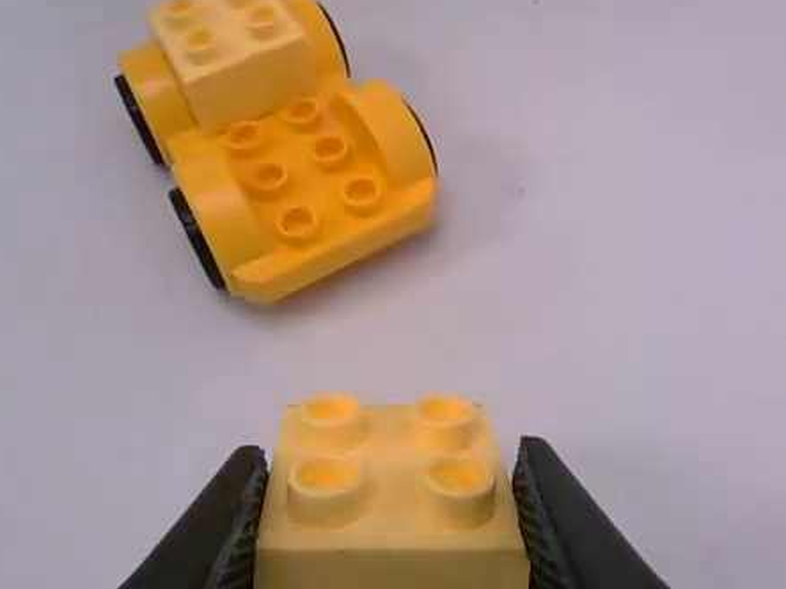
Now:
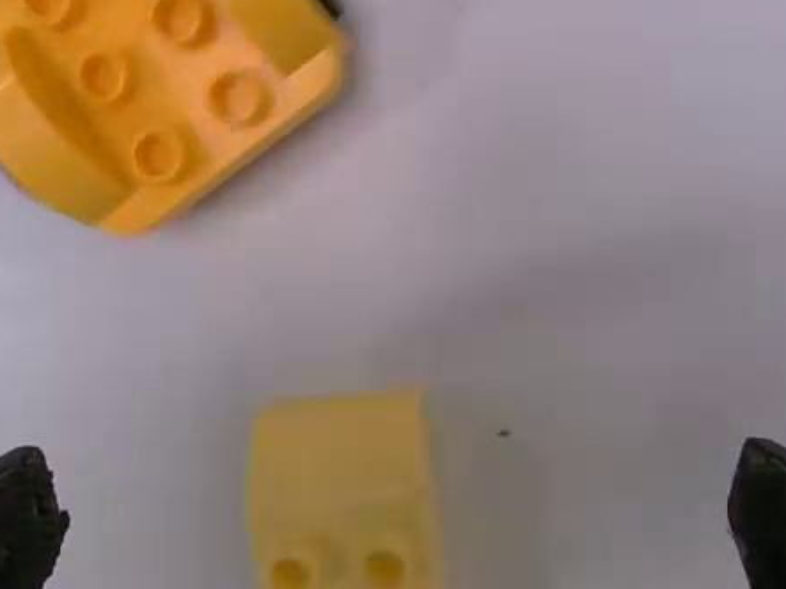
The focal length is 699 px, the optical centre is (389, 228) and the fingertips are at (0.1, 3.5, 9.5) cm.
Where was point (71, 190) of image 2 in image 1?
[234, 237]
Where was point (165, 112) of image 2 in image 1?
[308, 201]
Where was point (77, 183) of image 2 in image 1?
[238, 232]
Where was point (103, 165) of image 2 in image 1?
[260, 221]
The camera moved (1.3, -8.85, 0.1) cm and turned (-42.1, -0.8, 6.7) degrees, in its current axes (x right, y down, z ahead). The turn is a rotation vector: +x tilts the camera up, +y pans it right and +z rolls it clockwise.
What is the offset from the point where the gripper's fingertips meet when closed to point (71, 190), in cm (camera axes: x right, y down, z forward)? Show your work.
Match in image 1: (234, 237)
Lens distortion: small
Corrected for the turn = (234, 237) rotated by (42.1, 0.8, -6.7) degrees = (162, -356)
Parallax in y = -356 - 190 = -546 px
Pixels from centre = -356 - 228 = -584 px
Depth = (focal length * move down - pixels from centre * move ahead) / parallax = (699 * (-8.85) - (-584) * 0.1) / (-546) = (-6186.15 - (-58.4)) / (-546) = -6127.75 / (-546) = 11.2 cm
Right of the camera = (x - centre x) * depth / focal length = (71 - 389) * 11.2 / 699 = -5.1 cm
Down from the camera = (y - centre y) * depth / focal length = (190 - 228) * 11.2 / 699 = -0.6 cm
From the fingertips = (right, down, depth) - fingertips = (-5.1, -0.6, 11.2) - (0.1, 3.5, 9.5) = (-5.2, -4.1, 1.7) cm
Is that point where the fingertips would close? no
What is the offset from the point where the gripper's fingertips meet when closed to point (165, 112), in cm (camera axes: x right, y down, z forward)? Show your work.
Match in image 1: (308, 201)
Lens distortion: small
Corrected for the turn = (308, 201) rotated by (42.1, 0.8, -6.7) degrees = (246, -436)
Parallax in y = -436 - 112 = -548 px
Pixels from centre = -436 - 228 = -664 px
Depth = (focal length * move down - pixels from centre * move ahead) / parallax = (699 * (-8.85) - (-664) * 0.1) / (-548) = (-6186.15 - (-66.4)) / (-548) = -6119.75 / (-548) = 11.2 cm
Right of the camera = (x - centre x) * depth / focal length = (165 - 389) * 11.2 / 699 = -3.6 cm
Down from the camera = (y - centre y) * depth / focal length = (112 - 228) * 11.2 / 699 = -1.9 cm
From the fingertips = (right, down, depth) - fingertips = (-3.6, -1.9, 11.2) - (0.1, 3.5, 9.5) = (-3.7, -5.4, 1.7) cm
Is that point where the fingertips would close? no
